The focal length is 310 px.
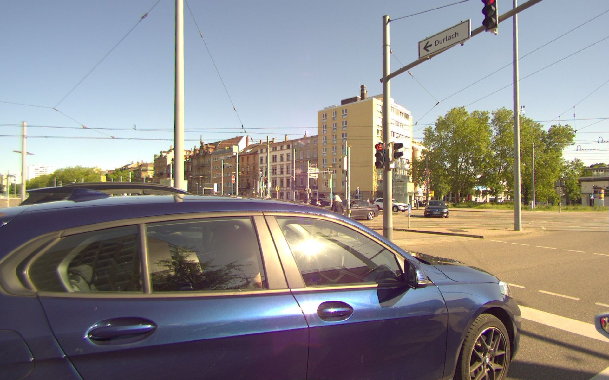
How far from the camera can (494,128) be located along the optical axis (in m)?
68.1

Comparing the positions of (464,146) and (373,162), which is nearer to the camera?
(373,162)

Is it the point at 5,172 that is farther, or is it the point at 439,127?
the point at 439,127

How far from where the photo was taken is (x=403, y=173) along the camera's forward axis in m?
76.5

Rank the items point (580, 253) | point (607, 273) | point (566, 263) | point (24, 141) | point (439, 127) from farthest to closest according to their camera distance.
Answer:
point (439, 127) > point (24, 141) > point (580, 253) > point (566, 263) > point (607, 273)

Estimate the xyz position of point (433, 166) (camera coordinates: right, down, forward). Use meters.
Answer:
(27.82, -5.49, 68.57)

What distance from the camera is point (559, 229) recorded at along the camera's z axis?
14.3 m

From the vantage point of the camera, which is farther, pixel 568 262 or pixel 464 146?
pixel 464 146

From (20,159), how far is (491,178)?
62.2m

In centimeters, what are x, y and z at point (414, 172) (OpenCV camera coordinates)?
(2214, -397, 6437)

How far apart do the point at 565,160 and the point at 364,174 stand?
41.4m

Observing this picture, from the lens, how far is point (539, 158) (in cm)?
5937

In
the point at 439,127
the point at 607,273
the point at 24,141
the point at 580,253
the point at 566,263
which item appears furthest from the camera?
the point at 439,127

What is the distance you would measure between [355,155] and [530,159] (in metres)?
33.3

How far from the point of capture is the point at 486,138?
5990 centimetres

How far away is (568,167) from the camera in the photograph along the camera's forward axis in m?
63.7

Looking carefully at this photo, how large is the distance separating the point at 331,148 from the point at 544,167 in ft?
147

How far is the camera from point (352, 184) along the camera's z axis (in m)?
70.7

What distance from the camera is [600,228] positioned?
1457 cm

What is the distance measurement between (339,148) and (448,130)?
24.5 metres

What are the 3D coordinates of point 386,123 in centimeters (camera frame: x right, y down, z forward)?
(265, -222, 1039)

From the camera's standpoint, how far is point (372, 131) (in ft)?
223

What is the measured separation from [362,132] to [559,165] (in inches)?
1588
